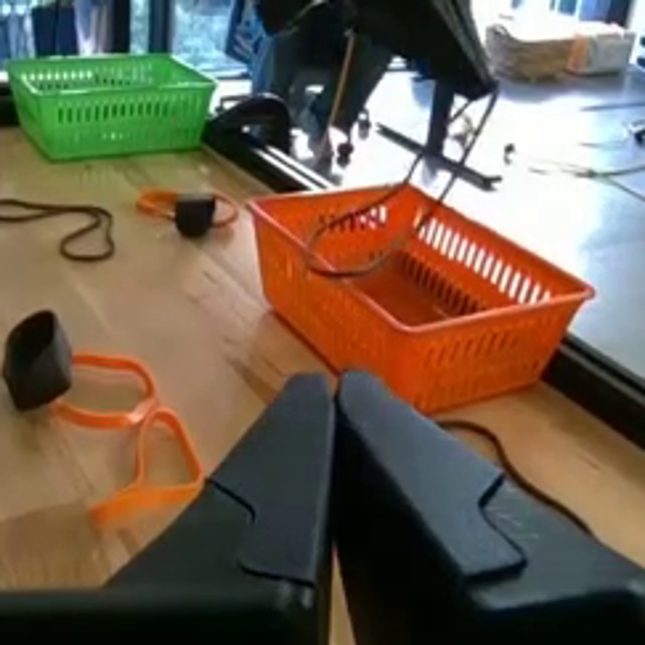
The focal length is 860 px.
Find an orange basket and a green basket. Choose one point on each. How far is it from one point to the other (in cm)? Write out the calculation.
Orange basket: pixel (463, 282), depth ≈ 47.0 cm
Green basket: pixel (115, 104), depth ≈ 65.7 cm
Offset across the image ≈ 25.7 cm
Depth offset = 65.7 − 47.0 = 18.7 cm
Distance = √(offset across the image² + depth offset²) = √(25.7² + 18.7²) = 31.8 cm
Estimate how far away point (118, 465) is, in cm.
34.5
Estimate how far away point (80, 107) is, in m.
0.645
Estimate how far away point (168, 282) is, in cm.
49.4
